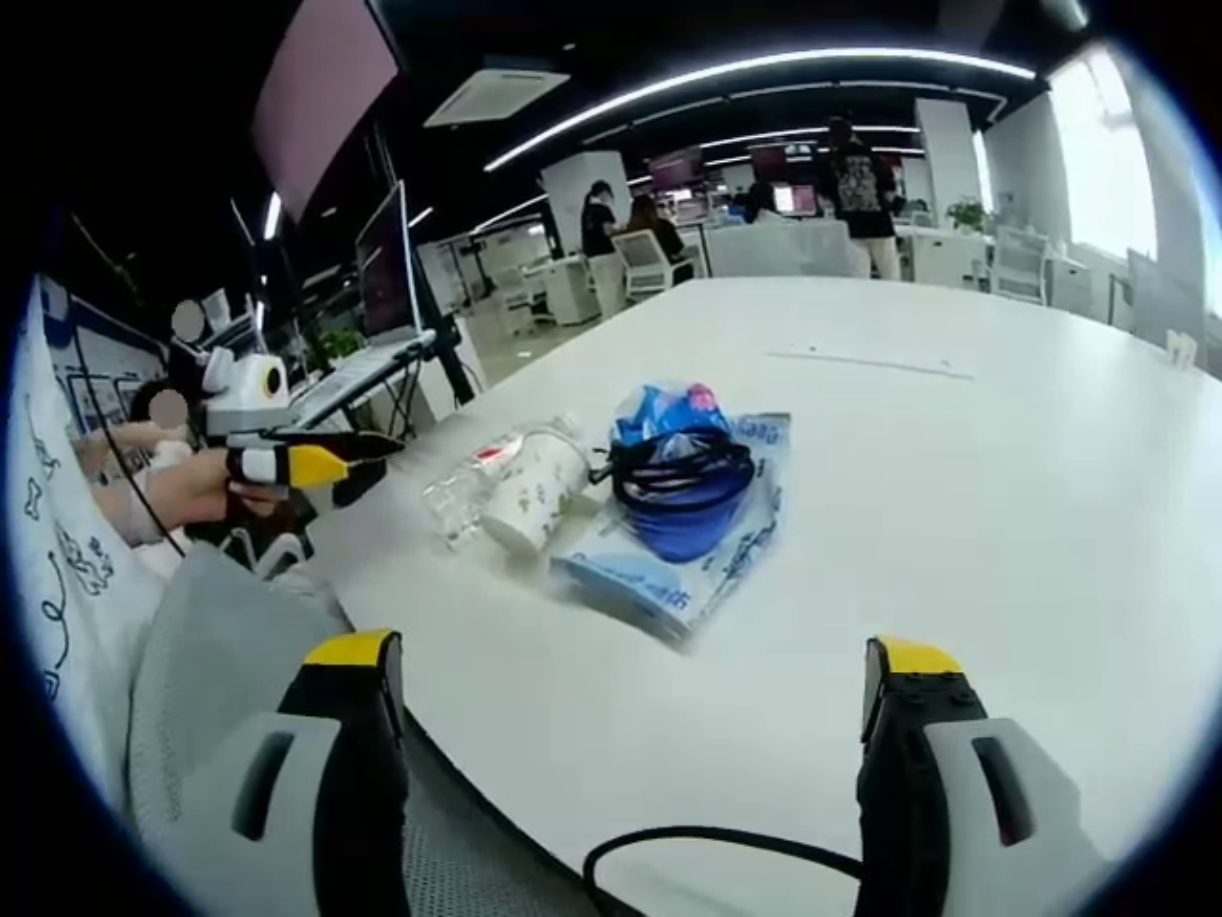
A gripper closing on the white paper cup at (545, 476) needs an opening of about 5.0 centimeters.
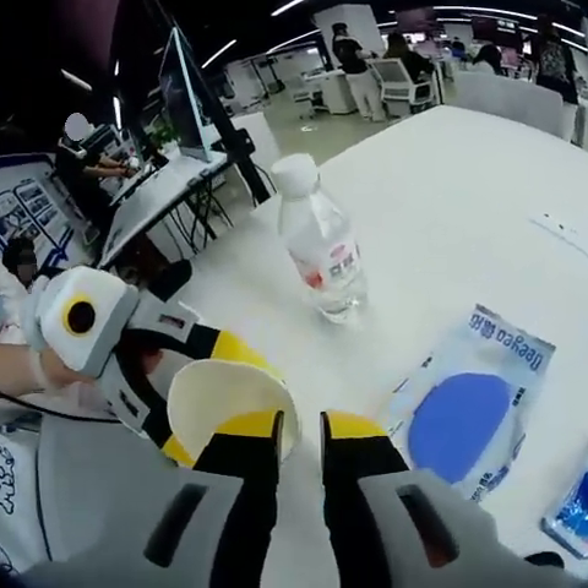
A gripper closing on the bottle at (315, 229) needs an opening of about 5.1 centimeters.
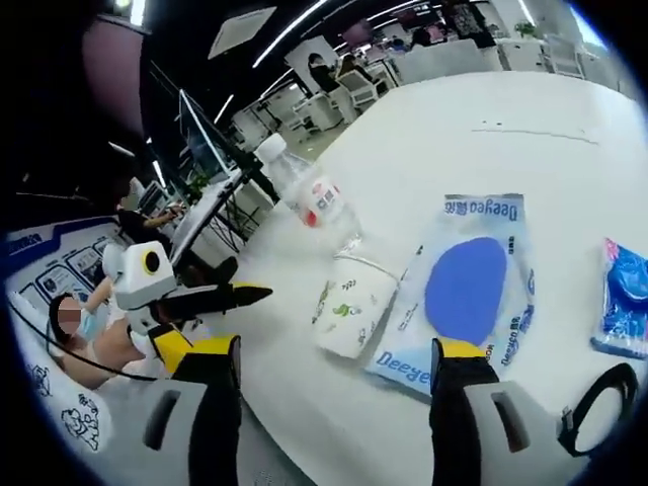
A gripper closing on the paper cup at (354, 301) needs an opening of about 5.3 centimeters.
